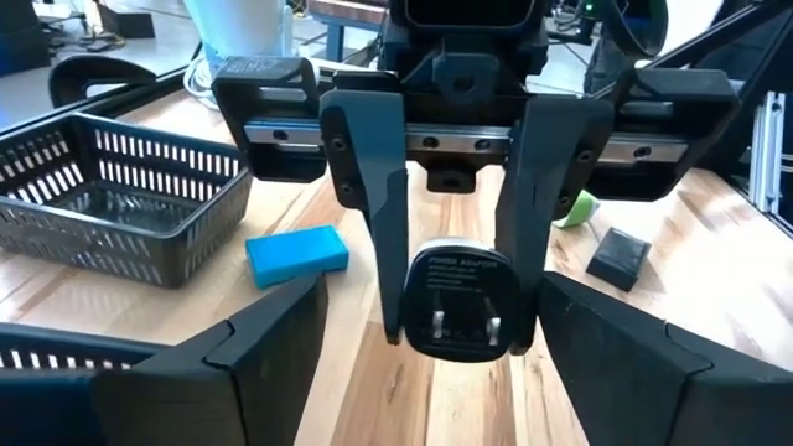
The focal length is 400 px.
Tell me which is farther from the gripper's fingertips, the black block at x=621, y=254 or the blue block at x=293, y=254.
black block
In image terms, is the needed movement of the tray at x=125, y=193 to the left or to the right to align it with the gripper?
right
